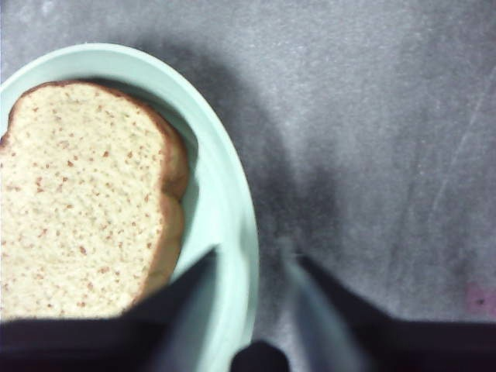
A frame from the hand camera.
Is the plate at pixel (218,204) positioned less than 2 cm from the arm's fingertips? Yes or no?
no

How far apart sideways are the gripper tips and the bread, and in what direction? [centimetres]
left 7.4

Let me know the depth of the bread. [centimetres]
16.2

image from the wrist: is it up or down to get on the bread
up

